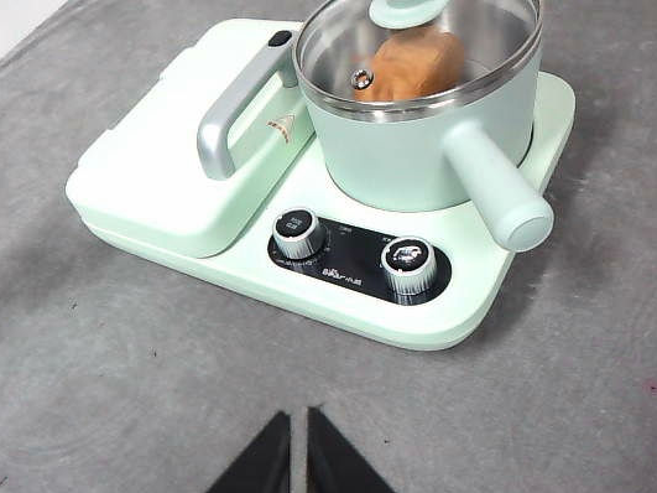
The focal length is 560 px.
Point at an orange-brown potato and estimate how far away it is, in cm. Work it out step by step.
Position in the image: (418, 62)
Edges: (370, 68), (463, 56)
Span in the image = √((463 - 370)² + (68 - 56)²) = 94 px
Physical span ≈ 6.0 cm
Depth = focal length · physical span / span in the image = 560 · 6.0 / 94 = 35.7 cm
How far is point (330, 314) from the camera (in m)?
0.368
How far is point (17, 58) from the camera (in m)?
0.837
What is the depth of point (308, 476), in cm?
11.7
